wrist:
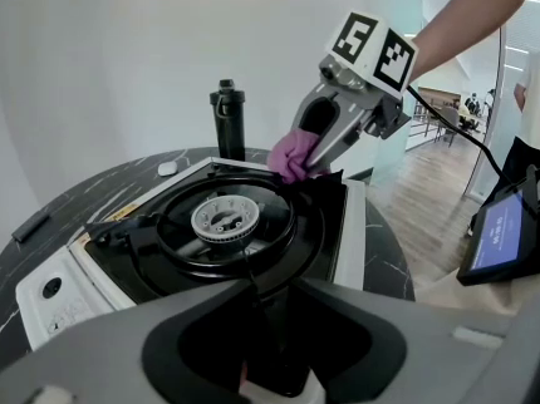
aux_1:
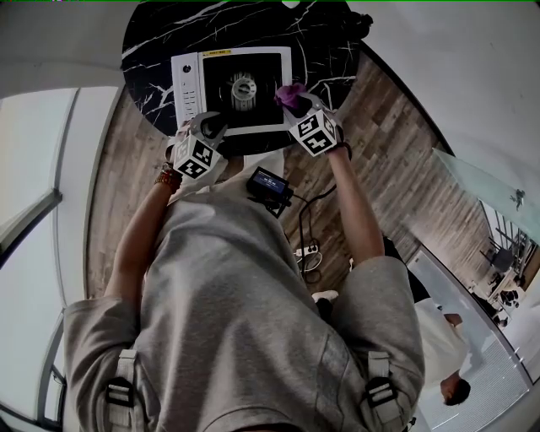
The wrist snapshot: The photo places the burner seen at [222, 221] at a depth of 188 millimeters.
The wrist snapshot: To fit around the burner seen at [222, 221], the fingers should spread 67 millimeters.
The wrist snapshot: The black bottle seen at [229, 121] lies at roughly 452 millimeters from the camera.
